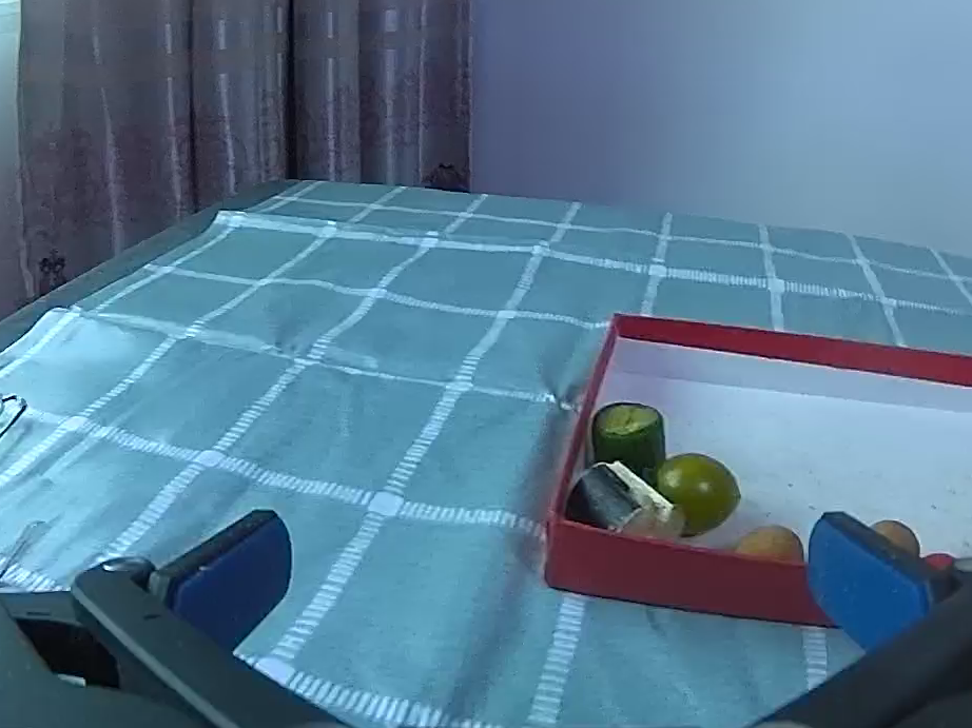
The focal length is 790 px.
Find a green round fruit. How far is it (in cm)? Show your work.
Location: (698, 485)
Edge pixels: (678, 455), (721, 523)
Apparent size = √((721 − 678)² + (523 − 455)²) = 80 px
Physical size ≈ 3.2 cm
Distance from the camera = focal length × physical size / apparent size = 790 × 3.2 / 80 = 31.6 cm
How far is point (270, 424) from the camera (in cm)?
36.9
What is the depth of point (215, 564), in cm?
10.4
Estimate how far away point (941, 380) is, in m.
0.410
